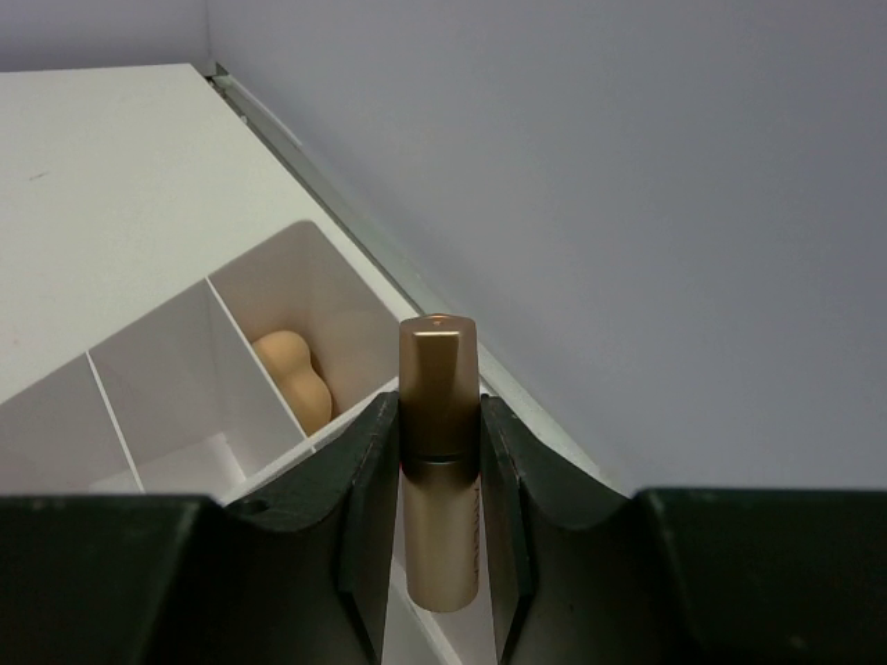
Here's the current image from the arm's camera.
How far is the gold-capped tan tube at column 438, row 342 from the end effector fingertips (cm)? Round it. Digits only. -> 3
